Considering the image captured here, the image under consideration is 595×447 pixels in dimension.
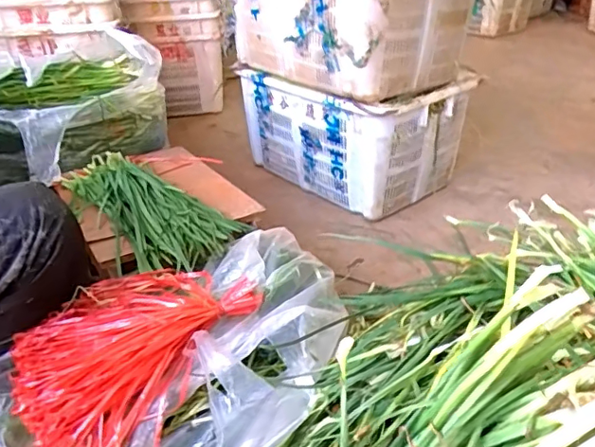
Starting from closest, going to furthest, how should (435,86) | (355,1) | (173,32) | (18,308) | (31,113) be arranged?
(18,308)
(31,113)
(355,1)
(435,86)
(173,32)

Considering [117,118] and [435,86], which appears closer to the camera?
[117,118]

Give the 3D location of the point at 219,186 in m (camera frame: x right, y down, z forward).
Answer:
(-0.185, -0.089, 1.245)

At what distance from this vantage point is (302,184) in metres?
1.72

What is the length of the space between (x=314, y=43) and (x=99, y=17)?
1.888 ft

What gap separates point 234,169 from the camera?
73.87 inches

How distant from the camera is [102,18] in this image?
4.607 ft

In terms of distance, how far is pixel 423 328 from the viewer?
0.66m

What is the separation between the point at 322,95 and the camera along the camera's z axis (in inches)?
55.98

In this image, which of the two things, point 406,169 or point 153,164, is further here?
point 406,169

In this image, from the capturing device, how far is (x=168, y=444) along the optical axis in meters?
0.74

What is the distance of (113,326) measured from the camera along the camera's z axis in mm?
782

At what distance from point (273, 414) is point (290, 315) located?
144 millimetres

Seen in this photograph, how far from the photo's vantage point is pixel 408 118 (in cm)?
139.9

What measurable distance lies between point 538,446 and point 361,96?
1.17m

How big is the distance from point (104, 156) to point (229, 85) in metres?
1.14

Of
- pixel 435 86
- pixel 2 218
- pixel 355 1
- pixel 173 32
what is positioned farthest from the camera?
pixel 173 32

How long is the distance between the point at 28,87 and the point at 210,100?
1.10 m

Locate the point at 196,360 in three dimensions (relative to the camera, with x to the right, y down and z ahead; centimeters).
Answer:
(-14.5, 19.6, 75.3)

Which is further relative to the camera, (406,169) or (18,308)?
(406,169)

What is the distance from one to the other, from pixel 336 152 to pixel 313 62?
26.2cm

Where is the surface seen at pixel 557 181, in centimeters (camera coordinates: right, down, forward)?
(89.9, -14.6, 181.7)

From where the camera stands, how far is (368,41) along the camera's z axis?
125.6cm
